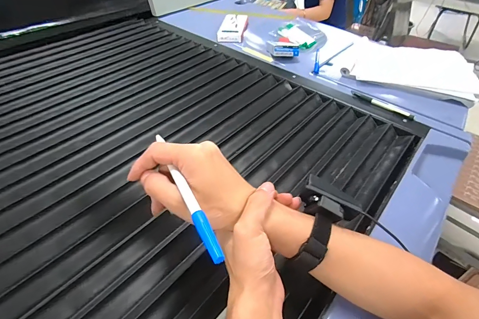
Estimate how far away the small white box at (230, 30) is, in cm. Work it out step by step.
Edges: (218, 28), (246, 28)
Actual span across the line of sight ≈ 8.7 cm
Span in the image = 246 - 218 = 28 px
Focal length ≈ 280 px
Distance from the camera = focal length · actual span / span in the image = 280 · 8.7 / 28 = 87.0 cm
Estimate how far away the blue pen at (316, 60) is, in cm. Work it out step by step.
Edges: (319, 49), (315, 74)
Actual span across the line of sight ≈ 6.9 cm
Span in the image = √((319 - 315)² + (74 - 49)²) = 25 px
Distance from the camera = focal length · actual span / span in the image = 280 · 6.9 / 25 = 77.3 cm
